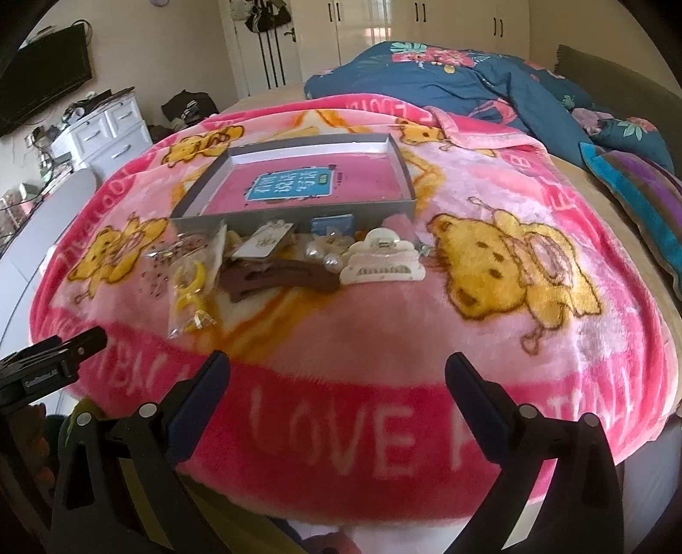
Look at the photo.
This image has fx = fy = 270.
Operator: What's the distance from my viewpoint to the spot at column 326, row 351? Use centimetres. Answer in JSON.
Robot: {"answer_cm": 19.2}
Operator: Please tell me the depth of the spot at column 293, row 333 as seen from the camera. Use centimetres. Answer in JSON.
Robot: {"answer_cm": 20.4}
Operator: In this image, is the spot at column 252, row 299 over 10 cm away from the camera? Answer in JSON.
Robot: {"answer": true}
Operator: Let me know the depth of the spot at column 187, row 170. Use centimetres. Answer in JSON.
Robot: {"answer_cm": 46.5}
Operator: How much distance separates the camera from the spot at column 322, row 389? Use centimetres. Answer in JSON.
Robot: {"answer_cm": 17.4}
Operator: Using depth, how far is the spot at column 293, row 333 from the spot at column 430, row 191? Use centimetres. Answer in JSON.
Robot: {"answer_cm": 26.3}
